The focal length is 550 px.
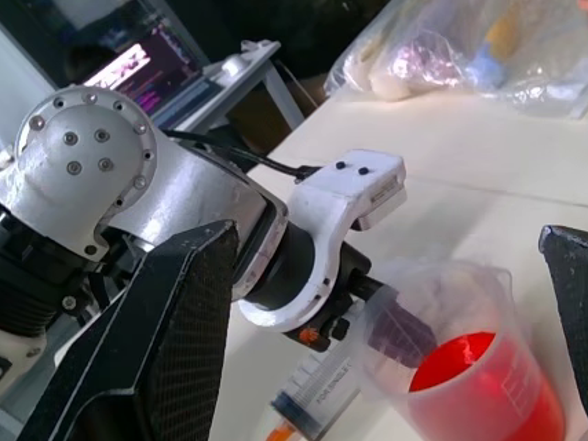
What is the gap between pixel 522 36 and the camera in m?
0.549

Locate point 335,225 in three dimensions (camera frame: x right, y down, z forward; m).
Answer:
(0.020, 0.002, 0.264)

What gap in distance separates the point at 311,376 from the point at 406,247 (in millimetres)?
148

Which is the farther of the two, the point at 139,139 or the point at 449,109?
the point at 449,109

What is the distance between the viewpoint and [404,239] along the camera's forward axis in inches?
17.63

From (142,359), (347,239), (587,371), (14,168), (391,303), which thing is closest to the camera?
(142,359)

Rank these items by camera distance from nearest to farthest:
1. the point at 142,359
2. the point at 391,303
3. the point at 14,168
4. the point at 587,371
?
the point at 142,359 → the point at 587,371 → the point at 14,168 → the point at 391,303

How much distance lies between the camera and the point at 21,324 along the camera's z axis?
0.769 feet

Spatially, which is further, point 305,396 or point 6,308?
point 305,396

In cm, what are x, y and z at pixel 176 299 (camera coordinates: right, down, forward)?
(-1.5, 1.0, 7.0)

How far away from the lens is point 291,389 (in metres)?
0.343

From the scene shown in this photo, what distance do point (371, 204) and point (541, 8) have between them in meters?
0.410

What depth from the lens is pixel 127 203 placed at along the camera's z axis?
0.230 m

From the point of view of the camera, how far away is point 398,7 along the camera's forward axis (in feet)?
2.339

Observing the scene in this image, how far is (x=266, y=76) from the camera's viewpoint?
1.569 meters

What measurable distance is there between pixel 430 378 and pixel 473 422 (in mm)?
36

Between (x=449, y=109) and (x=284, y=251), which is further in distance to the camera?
(x=449, y=109)

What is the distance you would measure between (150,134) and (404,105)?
45.9 centimetres

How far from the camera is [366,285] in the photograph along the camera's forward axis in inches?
11.30

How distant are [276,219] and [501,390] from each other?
4.74 inches

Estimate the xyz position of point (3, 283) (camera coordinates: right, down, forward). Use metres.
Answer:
(-0.119, 0.026, 0.224)

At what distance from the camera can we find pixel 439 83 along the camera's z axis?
0.580m

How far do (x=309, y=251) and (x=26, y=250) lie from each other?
12.4 centimetres
